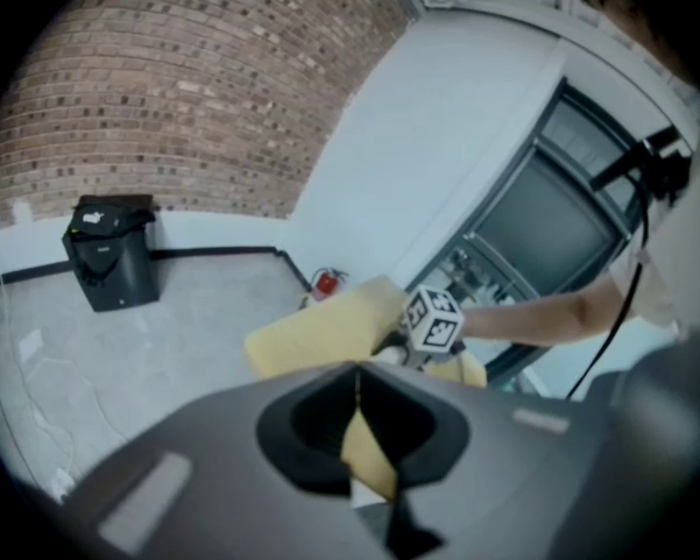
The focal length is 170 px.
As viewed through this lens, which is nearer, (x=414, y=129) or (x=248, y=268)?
(x=414, y=129)

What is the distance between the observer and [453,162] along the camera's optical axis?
71.1 cm

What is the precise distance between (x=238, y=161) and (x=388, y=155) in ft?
3.20

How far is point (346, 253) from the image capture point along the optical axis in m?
1.22

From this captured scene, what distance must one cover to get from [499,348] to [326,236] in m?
1.59

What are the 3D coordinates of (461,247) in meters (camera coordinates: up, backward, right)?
(0.208, -1.002, 0.721)

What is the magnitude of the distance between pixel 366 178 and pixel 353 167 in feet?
0.51

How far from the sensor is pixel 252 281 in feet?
4.30

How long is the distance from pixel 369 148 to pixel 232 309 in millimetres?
1410

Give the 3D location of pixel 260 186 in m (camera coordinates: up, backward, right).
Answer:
(0.700, -1.155, -0.684)

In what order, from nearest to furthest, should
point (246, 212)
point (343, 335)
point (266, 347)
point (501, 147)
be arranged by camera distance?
point (266, 347), point (343, 335), point (501, 147), point (246, 212)

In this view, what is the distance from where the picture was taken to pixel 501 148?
0.55m

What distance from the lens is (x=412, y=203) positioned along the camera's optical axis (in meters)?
0.89

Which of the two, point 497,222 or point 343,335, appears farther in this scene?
point 497,222

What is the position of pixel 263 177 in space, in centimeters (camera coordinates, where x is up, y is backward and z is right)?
(75.6, -111.9, -64.6)

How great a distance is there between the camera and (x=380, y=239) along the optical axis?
104.5 cm

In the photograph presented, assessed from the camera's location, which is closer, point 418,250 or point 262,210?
point 418,250

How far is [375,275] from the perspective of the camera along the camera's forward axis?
110.2 centimetres

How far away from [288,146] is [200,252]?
105.0 cm

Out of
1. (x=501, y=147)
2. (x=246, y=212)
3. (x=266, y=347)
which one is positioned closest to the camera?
(x=266, y=347)

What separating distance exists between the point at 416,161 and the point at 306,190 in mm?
950

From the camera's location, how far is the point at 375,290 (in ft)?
2.04

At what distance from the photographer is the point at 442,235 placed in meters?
0.82
